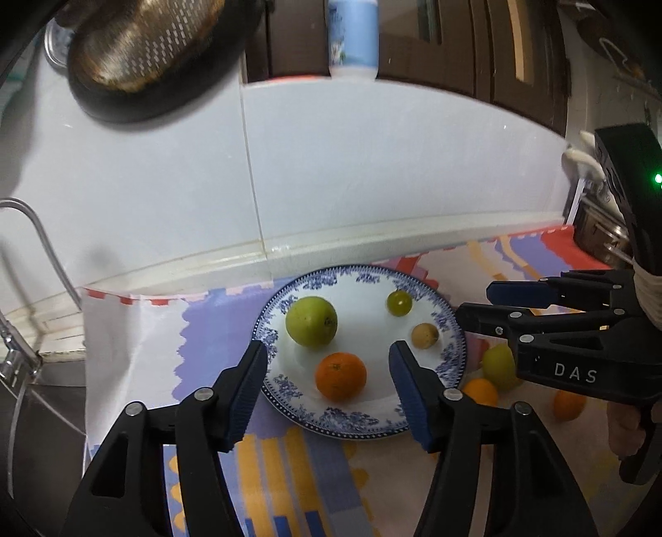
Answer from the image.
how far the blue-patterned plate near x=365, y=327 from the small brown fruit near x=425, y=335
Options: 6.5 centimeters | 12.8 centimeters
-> 6.5 centimeters
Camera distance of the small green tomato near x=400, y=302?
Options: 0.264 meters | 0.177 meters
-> 0.264 meters
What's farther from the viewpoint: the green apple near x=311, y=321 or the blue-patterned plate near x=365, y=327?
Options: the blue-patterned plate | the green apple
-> the blue-patterned plate
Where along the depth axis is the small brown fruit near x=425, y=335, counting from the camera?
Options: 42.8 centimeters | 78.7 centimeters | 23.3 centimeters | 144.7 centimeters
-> 23.3 centimeters
